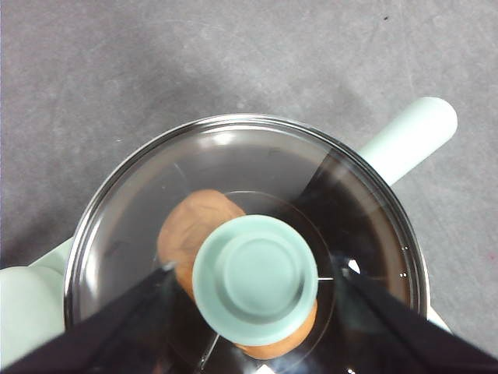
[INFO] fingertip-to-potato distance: 5.3 centimetres
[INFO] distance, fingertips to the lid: 1.1 centimetres
